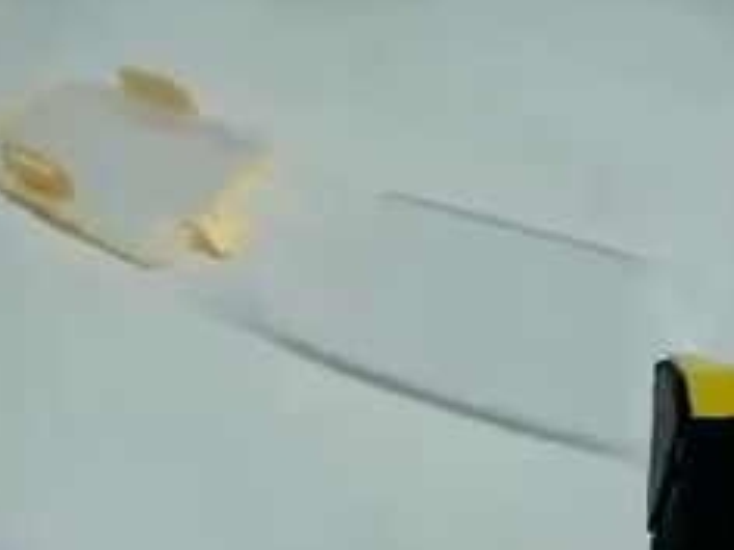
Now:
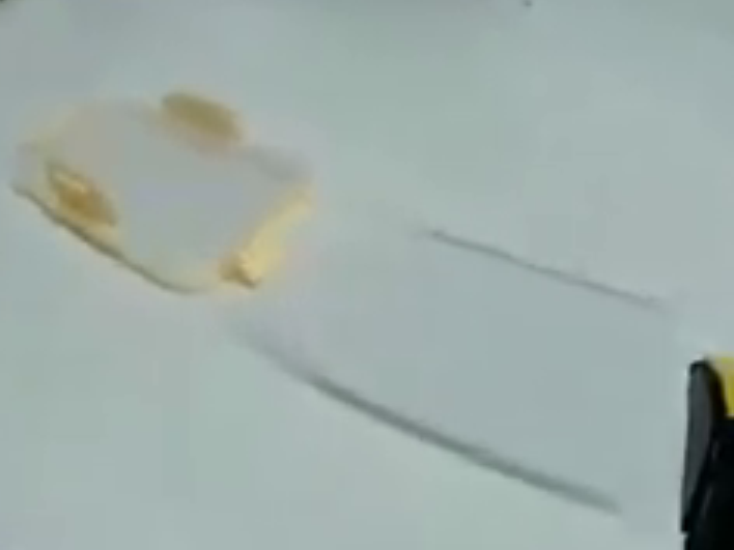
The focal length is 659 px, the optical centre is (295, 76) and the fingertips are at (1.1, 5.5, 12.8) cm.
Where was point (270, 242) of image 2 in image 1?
[233, 212]
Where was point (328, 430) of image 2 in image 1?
[305, 392]
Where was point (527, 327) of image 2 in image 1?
[498, 282]
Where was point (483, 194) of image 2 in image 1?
[442, 157]
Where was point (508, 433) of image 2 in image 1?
[489, 385]
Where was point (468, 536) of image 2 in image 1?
[457, 489]
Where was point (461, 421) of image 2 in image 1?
[441, 376]
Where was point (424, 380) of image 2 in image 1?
[399, 339]
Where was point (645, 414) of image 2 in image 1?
[621, 360]
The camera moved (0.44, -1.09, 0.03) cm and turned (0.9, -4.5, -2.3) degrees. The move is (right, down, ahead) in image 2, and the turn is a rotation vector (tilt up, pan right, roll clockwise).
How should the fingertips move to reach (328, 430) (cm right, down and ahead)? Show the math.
In image 1: (305, 392)
Lens distortion: too large to triangulate
Estimated depth ≈ 22.2 cm
Right of the camera ≈ 1.2 cm
Down from the camera ≈ 13.3 cm
From the fingertips = (right, down, depth) - fingertips = (1.2, 13.3, 22.2) - (1.1, 5.5, 12.8) = (0.1, 7.8, 9.4) cm
Between the fingers? no
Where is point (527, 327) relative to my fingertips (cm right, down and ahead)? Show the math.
In image 1: (498, 282)
Lens distortion: too large to triangulate
Estimated depth ≈ 26.1 cm
Right of the camera ≈ 10.1 cm
Down from the camera ≈ 11.0 cm
From the fingertips = (right, down, depth) - fingertips = (10.1, 11.0, 26.1) - (1.1, 5.5, 12.8) = (9.0, 5.5, 13.3) cm
Between the fingers? no
